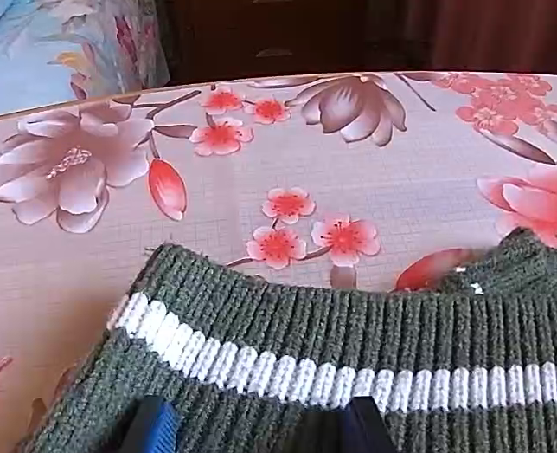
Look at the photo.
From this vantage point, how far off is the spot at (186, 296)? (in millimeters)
Around 137 millimeters.
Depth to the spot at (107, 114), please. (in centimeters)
Around 24 centimeters.
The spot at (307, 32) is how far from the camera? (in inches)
Around 49 inches.
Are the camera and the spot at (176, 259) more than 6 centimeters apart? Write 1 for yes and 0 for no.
1
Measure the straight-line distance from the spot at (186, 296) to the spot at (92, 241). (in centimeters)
Around 7 centimeters.
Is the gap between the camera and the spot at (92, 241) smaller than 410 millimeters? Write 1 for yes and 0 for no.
1
